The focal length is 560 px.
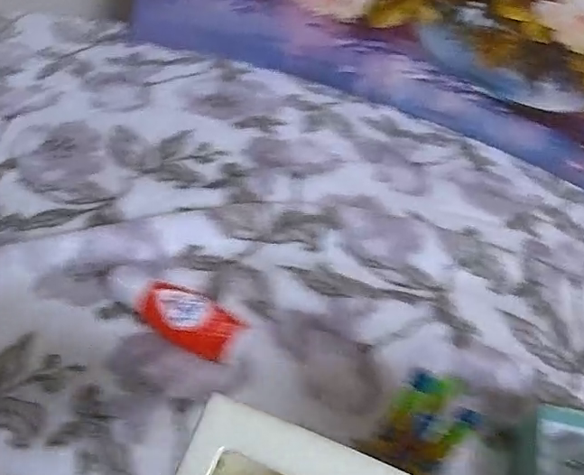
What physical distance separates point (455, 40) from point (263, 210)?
0.230 meters

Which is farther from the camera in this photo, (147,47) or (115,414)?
(147,47)

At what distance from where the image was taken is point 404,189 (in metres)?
0.389

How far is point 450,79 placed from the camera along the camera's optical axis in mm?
439

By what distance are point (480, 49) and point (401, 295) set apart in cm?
23.5

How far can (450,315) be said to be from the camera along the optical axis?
0.320 meters

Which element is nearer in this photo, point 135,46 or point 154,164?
point 154,164

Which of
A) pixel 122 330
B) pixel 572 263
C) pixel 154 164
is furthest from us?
pixel 572 263

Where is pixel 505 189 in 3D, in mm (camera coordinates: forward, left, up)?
(426, -171, 45)

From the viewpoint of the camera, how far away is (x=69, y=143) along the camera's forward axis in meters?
0.349

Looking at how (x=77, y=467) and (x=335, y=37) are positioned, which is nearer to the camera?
(x=77, y=467)

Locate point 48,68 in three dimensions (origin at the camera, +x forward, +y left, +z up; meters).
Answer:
(0.405, 0.190, 0.146)

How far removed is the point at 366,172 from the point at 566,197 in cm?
19.9

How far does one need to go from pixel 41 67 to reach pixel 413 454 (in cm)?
39.1

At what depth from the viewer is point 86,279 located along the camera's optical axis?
279 millimetres

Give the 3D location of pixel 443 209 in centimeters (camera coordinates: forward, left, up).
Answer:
(38.6, -10.7, 2.2)

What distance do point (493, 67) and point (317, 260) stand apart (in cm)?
24.3

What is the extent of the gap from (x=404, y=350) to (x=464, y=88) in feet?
0.838

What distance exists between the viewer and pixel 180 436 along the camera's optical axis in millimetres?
233

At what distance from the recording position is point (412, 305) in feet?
1.036

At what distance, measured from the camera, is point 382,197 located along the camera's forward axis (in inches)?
14.78

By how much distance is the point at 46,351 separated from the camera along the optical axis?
245 millimetres

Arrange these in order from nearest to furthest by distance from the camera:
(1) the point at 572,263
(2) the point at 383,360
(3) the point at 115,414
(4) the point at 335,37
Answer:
1. (3) the point at 115,414
2. (2) the point at 383,360
3. (1) the point at 572,263
4. (4) the point at 335,37
